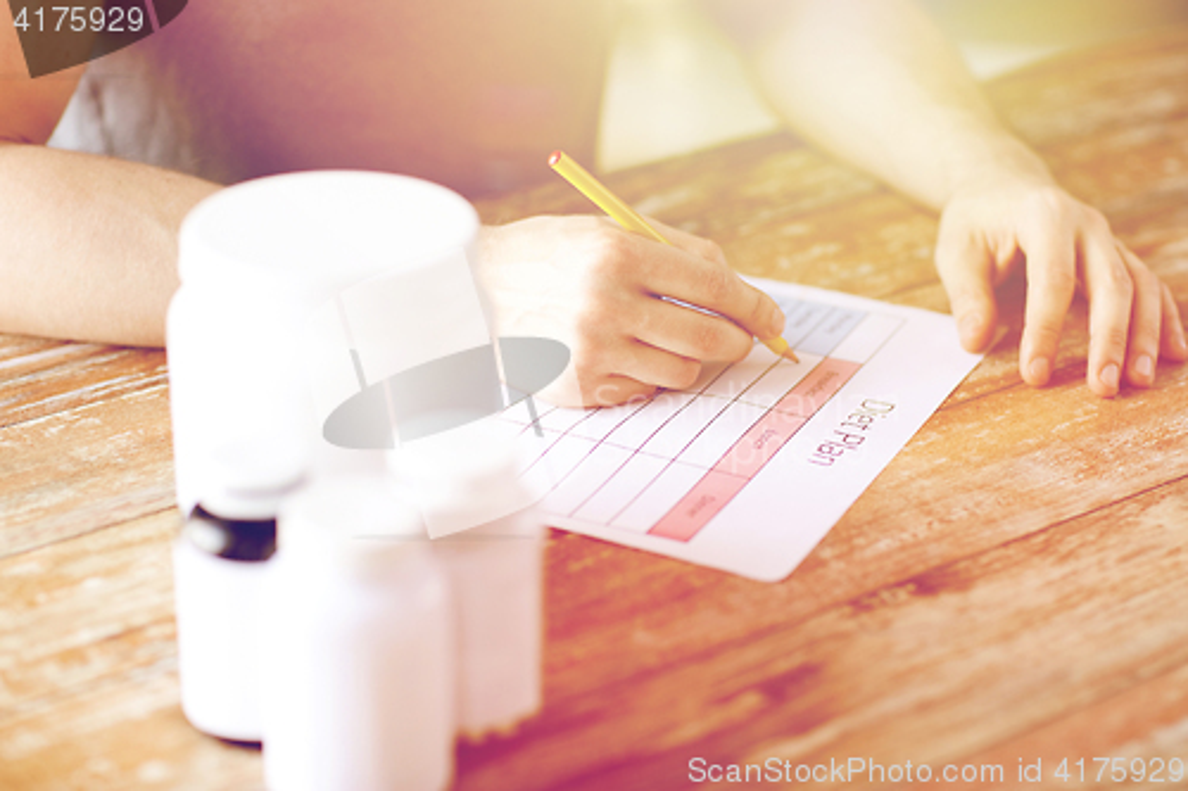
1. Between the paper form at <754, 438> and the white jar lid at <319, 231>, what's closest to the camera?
The white jar lid.
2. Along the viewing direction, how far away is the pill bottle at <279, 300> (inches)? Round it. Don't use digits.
Twenty-one inches.
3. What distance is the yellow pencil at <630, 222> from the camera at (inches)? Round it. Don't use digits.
Thirty-two inches.
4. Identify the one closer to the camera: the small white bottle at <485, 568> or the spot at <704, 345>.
The small white bottle at <485, 568>.
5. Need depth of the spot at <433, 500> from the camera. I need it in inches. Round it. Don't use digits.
Twenty inches.
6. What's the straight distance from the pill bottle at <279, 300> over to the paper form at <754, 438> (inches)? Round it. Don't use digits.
Twelve inches.
